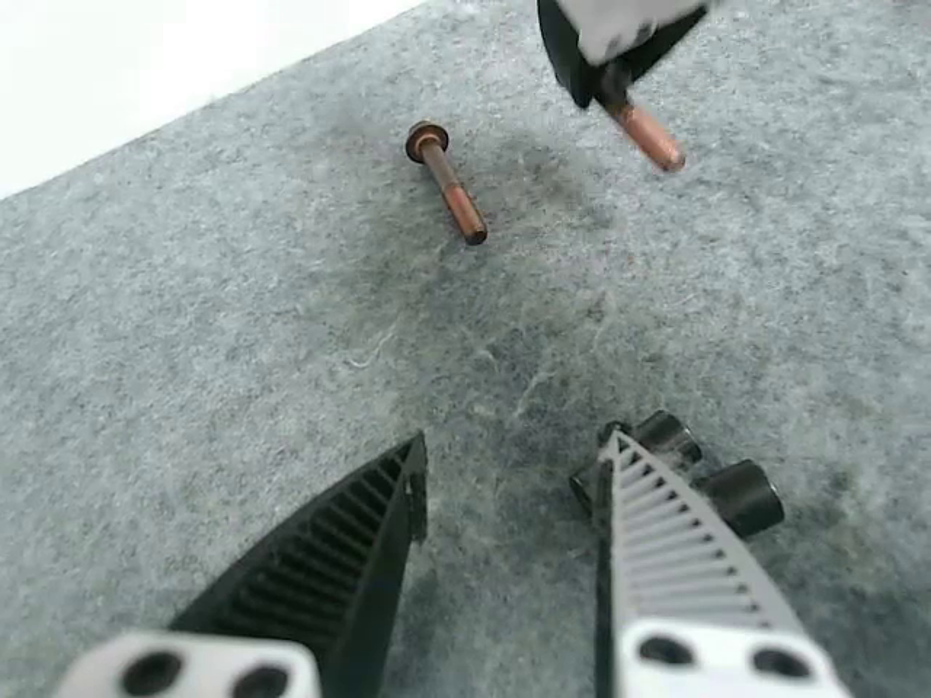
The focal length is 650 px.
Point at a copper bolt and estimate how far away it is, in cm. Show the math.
Position in the image: (634, 119)
Opposite edges: (618, 104), (682, 168)
Size in the image = √((682 - 618)² + (168 - 104)²) = 91 px
Actual size ≈ 3.2 cm
Depth = focal length × actual size / size in the image = 650 × 3.2 / 91 = 22.9 cm
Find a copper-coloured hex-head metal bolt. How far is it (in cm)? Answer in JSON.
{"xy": [428, 138], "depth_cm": 29.6}
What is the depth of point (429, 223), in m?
0.28
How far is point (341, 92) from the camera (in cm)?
36.4
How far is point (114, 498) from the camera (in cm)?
23.2
